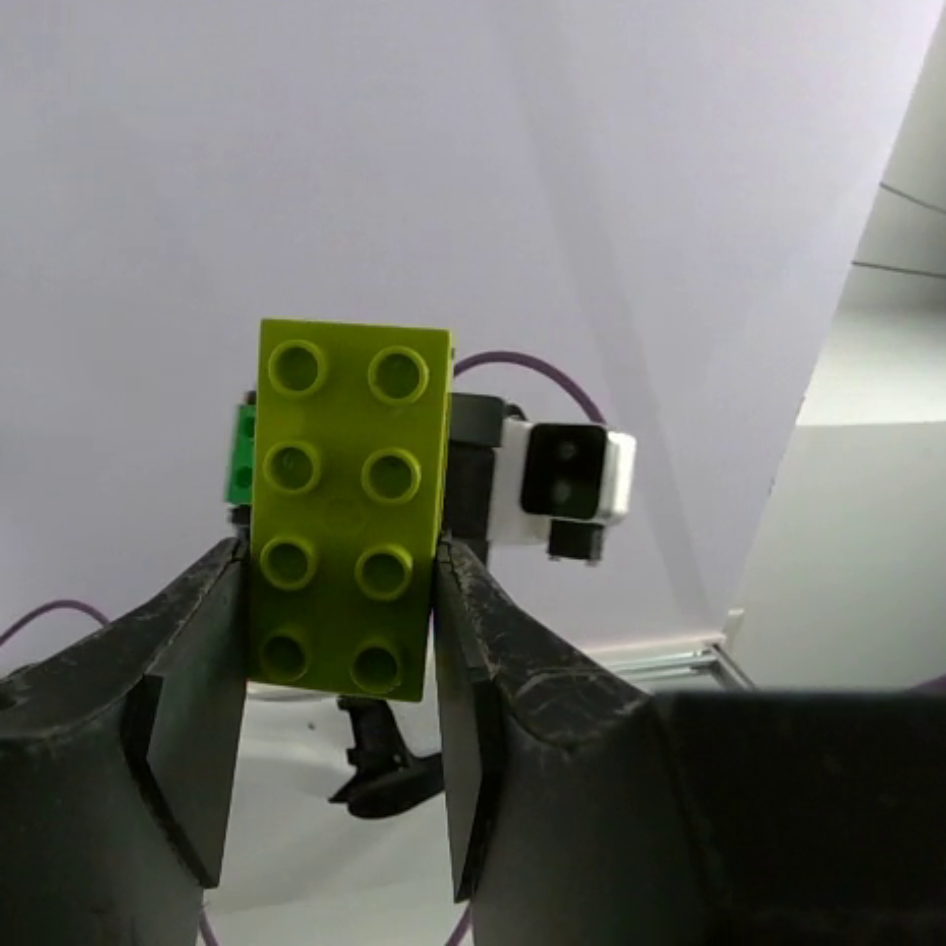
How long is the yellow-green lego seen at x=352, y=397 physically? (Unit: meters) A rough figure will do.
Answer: 0.06 m.
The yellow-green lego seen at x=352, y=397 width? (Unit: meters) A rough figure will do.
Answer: 0.03 m.
